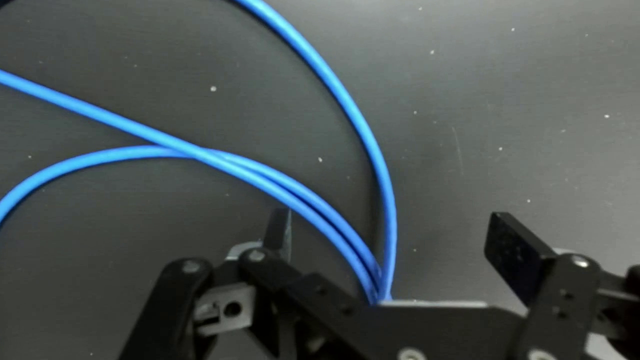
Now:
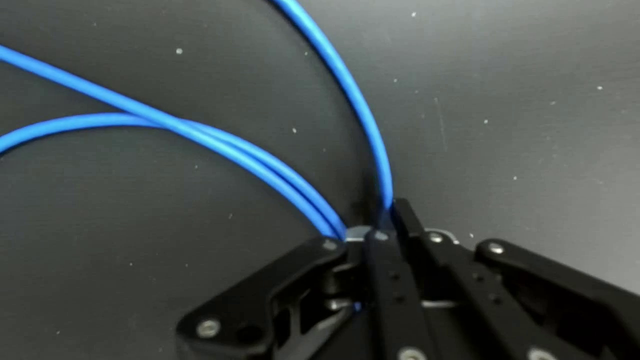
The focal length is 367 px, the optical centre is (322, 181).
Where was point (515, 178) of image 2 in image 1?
[528, 201]
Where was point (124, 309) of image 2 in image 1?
hidden
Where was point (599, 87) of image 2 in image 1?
[606, 115]
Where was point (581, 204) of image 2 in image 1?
[592, 224]
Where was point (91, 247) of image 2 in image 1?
[124, 273]
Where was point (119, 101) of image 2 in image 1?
[151, 135]
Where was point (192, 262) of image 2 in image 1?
hidden
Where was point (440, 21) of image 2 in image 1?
[457, 58]
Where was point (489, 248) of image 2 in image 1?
on the gripper
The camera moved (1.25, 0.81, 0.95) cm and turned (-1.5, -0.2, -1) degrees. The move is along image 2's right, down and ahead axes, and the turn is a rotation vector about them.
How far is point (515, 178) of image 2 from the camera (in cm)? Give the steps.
Same point in image 1: (528, 201)
Lens distortion: small
Corrected for the turn = (528, 201) rotated by (1.5, 0.2, 1) degrees = (529, 195)
Disparity in y = 195 - 178 = 17 px
Pixels from centre = 195 - 181 = 14 px
Depth = (focal length * move down - pixels from centre * move ahead) / disparity = (367 * 0.81 - 14 * 0.95) / 17 = (297.27 - 13.3) / 17 = 283.97 / 17 = 16.7 cm
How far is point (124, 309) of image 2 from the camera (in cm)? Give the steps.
Same point in image 1: hidden, so can't triangulate
Depth by eye ≈ 20.1 cm
